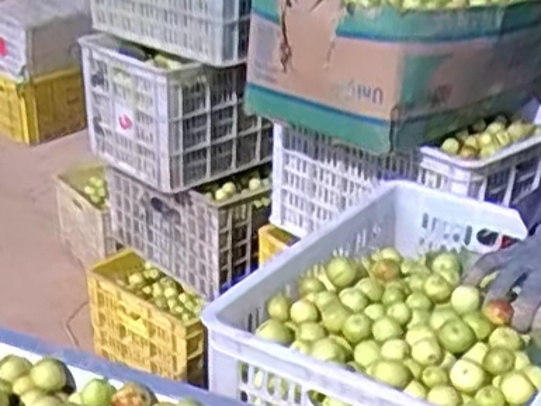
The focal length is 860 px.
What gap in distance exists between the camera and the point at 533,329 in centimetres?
90.7

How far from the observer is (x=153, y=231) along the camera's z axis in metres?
1.942

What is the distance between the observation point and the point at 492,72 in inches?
54.32

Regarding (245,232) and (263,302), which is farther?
(245,232)

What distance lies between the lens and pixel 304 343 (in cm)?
92.2

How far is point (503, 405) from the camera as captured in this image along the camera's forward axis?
2.722ft

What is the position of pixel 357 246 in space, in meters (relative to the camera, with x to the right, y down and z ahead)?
(0.115, 0.058, 1.139)

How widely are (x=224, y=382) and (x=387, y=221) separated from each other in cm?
39.3

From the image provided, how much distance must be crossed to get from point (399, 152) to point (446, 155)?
0.101 m

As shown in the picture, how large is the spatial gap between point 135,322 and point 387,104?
0.882 metres

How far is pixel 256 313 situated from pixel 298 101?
1.801 feet

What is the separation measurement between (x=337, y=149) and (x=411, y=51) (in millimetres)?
253

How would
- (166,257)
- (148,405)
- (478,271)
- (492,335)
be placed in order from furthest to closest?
1. (166,257)
2. (478,271)
3. (492,335)
4. (148,405)

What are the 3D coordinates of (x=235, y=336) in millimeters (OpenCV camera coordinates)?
(-35, 133, 850)

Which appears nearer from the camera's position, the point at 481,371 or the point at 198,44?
the point at 481,371

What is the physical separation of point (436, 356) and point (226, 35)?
91.1 cm

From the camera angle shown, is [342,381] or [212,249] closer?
[342,381]

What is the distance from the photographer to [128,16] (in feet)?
5.638

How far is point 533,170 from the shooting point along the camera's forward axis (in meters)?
1.432

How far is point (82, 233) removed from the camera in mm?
2387

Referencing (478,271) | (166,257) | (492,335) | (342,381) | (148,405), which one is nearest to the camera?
(148,405)

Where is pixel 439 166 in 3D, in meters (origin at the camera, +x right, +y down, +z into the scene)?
(0.268, -0.057, 1.391)

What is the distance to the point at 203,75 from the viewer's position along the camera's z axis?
1.662 metres
